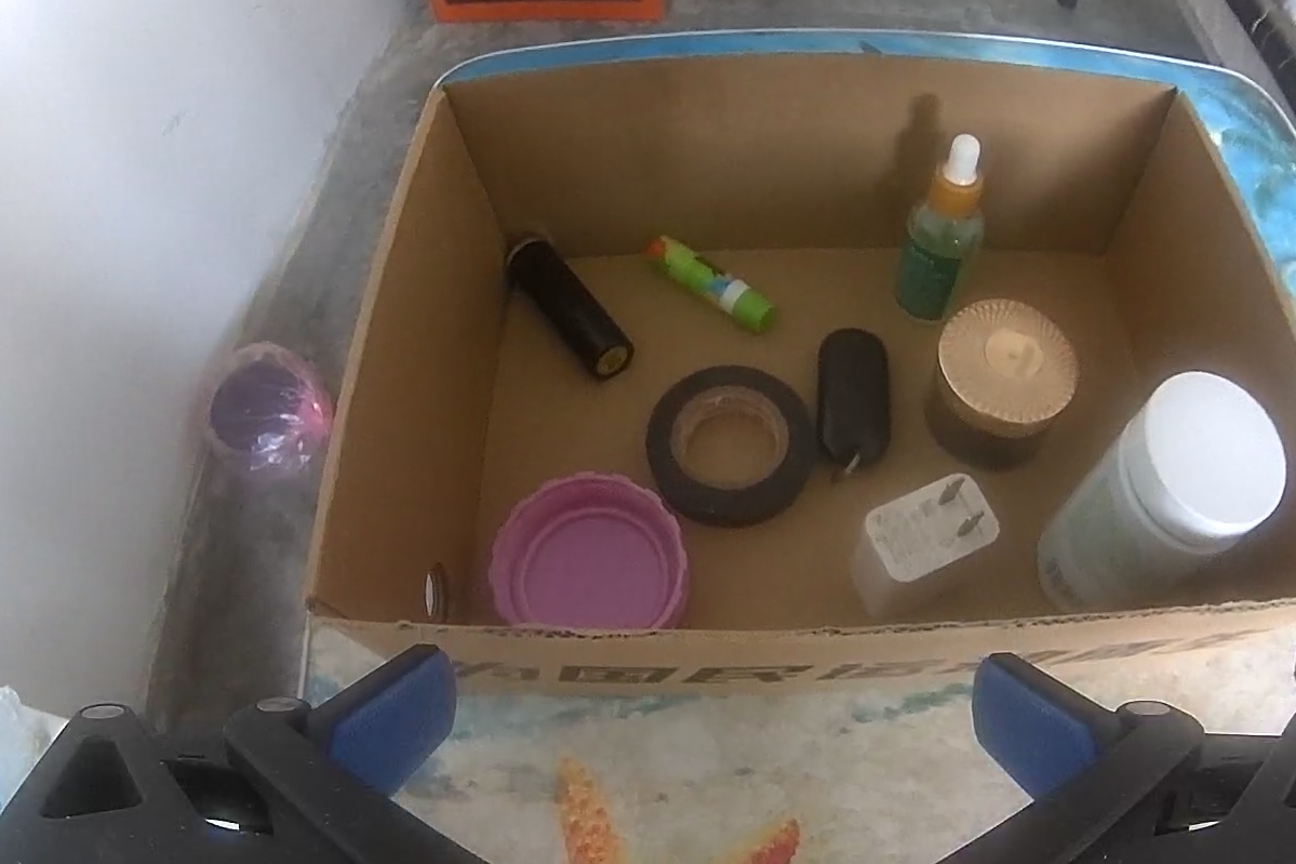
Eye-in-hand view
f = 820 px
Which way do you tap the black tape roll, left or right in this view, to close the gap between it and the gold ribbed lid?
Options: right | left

right

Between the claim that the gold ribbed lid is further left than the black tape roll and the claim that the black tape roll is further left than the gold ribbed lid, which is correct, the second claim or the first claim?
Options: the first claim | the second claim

the second claim

